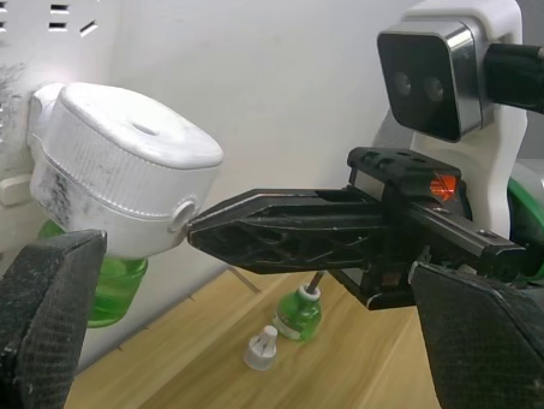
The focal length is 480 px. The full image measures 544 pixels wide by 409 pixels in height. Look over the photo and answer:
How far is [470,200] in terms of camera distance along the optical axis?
18.8 centimetres

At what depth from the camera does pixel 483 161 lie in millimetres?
181

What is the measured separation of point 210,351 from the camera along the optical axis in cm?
40.4

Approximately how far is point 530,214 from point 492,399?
0.476ft

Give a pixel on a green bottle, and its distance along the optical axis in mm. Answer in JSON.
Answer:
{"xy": [111, 290], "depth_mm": 171}

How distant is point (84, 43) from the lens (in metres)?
0.18

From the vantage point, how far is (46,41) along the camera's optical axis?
16.9cm

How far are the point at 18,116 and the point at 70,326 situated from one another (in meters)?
0.13

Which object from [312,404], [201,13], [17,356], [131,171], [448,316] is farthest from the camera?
[312,404]

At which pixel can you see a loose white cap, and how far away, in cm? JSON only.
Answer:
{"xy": [261, 349], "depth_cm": 41.0}

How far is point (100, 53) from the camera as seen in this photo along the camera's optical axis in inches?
7.62

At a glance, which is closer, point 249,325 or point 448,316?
point 448,316

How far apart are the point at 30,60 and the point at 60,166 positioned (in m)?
0.05

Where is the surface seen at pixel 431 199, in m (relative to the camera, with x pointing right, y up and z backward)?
(0.058, 0.002, -0.181)

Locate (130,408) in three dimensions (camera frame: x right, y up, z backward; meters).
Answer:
(-0.107, -0.153, -0.337)

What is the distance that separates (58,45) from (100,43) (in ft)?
0.07

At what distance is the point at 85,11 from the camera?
0.18 metres

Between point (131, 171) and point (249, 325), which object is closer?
point (131, 171)

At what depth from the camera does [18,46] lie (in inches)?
6.33
